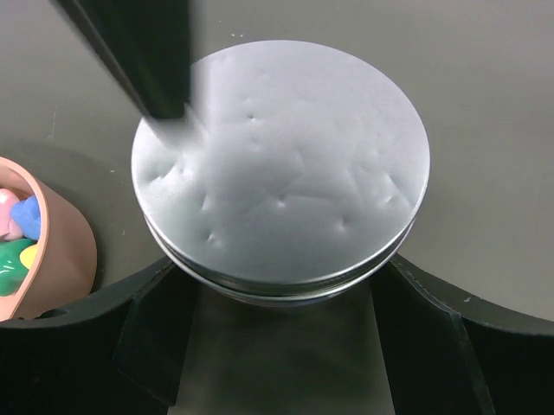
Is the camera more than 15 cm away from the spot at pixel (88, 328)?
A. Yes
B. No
B
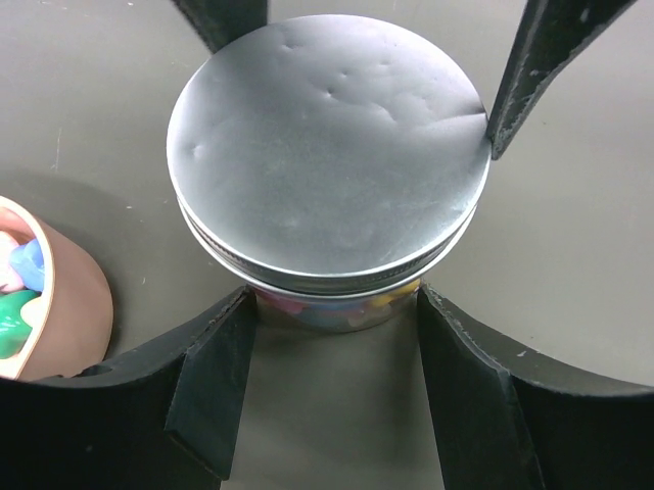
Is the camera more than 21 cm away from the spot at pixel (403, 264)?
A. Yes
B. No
B
